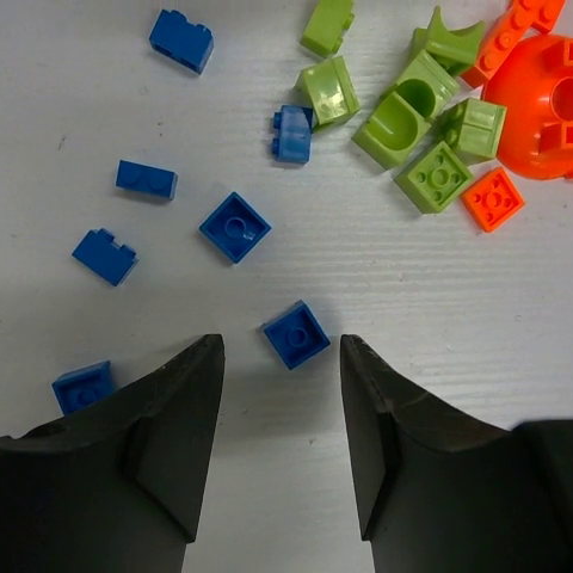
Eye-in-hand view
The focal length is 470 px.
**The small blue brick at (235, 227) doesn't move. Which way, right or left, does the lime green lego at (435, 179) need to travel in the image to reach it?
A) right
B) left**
B

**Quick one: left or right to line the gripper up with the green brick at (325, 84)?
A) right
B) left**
A

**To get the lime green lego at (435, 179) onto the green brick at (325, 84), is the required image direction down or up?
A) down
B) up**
B

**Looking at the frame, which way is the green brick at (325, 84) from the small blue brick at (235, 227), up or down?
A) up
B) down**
A

